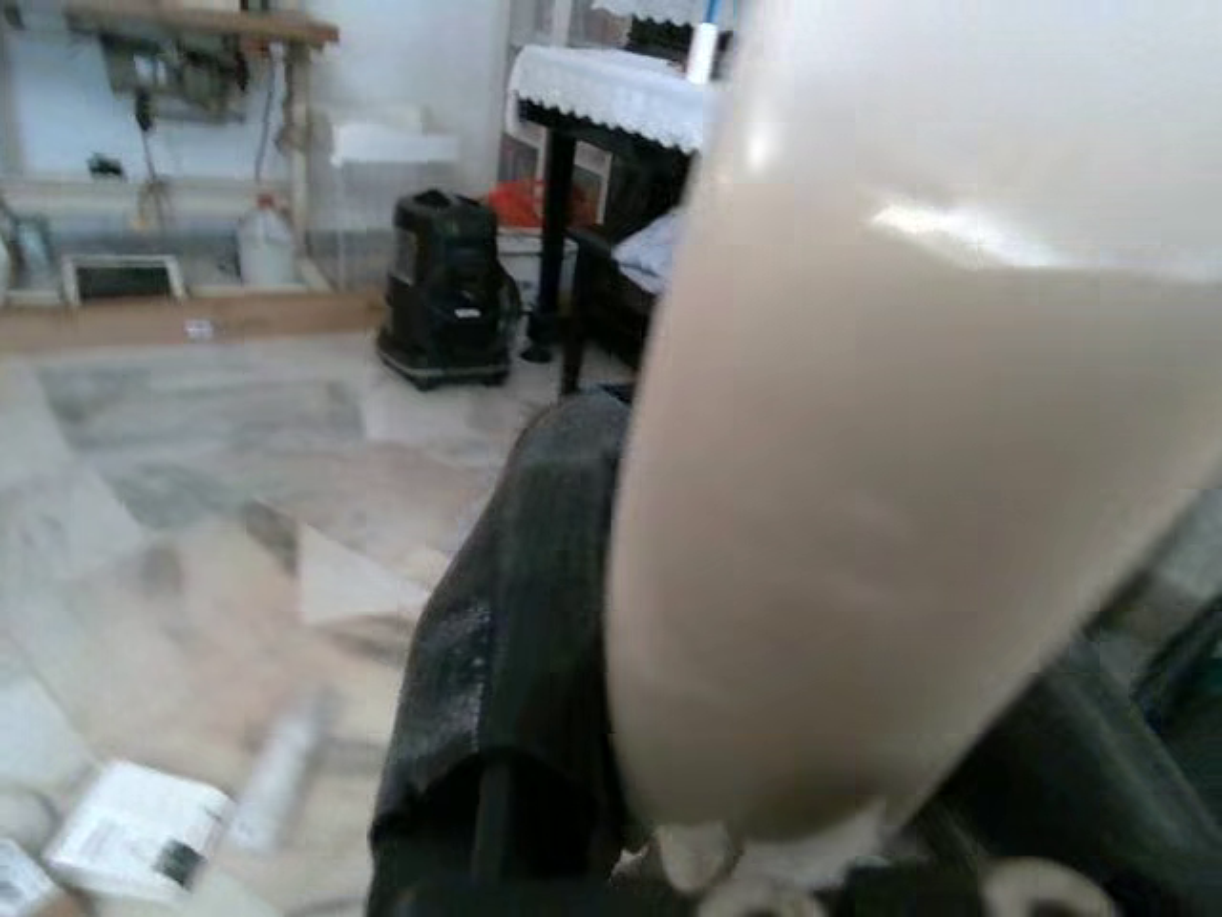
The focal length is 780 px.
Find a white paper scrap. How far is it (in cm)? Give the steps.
Position in the image: (136, 824)
Edge pixels: (77, 802), (201, 865)
Size in the image = √((201 − 77)² + (865 − 802)²) = 139 px
Real size ≈ 14.7 cm
Distance = focal length × real size ÷ size in the image = 780 × 14.7 ÷ 139 = 82.5 cm
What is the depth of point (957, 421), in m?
0.061
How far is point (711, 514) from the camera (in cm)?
7.3
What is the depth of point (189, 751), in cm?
91.9
